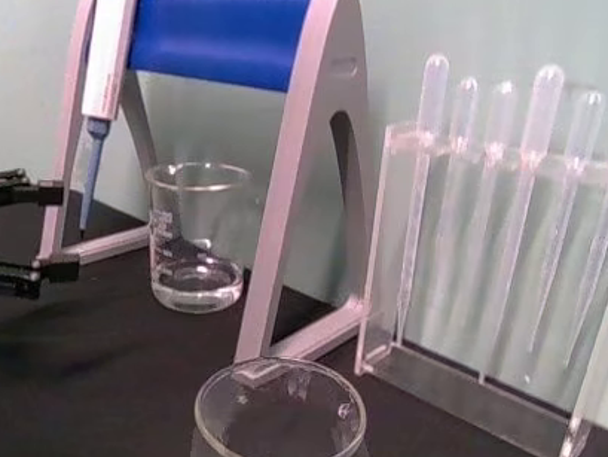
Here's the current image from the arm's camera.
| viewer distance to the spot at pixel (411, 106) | 45cm |
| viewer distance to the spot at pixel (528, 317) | 42cm |
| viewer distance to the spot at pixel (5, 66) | 88cm |
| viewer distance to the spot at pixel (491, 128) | 36cm |
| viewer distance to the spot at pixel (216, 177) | 54cm |
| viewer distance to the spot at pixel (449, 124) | 39cm |
